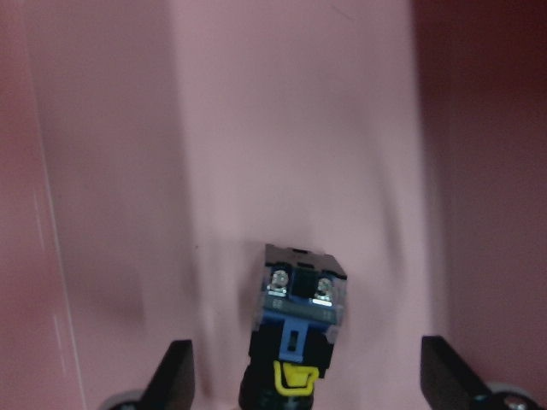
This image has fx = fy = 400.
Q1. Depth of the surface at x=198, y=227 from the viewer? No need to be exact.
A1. Its depth is about 17 centimetres.

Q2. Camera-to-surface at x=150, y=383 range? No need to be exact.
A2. Around 12 centimetres.

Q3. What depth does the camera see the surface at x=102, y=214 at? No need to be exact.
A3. 17 centimetres from the camera.

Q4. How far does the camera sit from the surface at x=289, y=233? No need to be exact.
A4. About 17 centimetres.

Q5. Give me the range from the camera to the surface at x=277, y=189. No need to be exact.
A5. That's 17 centimetres.

